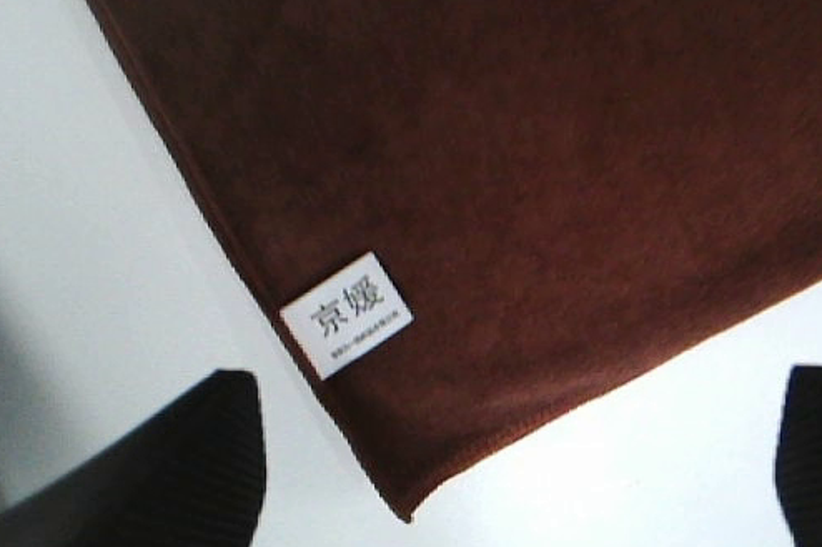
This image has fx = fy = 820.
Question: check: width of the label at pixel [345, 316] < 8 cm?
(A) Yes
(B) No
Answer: (A)

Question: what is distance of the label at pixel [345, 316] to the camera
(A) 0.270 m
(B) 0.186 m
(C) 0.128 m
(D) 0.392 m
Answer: (A)

